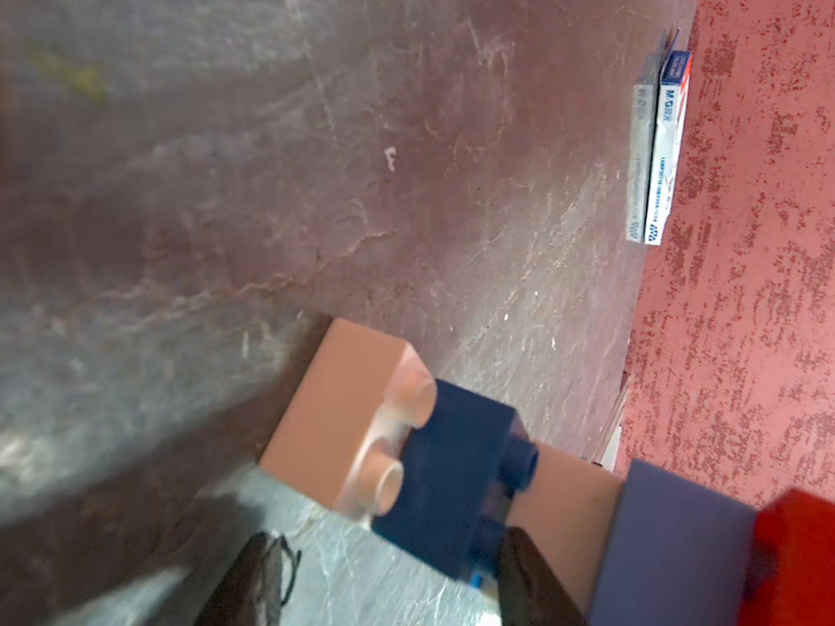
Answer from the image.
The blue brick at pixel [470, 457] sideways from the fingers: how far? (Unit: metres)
right by 0.016 metres

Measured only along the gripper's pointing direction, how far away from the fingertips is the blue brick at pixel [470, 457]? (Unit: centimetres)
1.0 centimetres

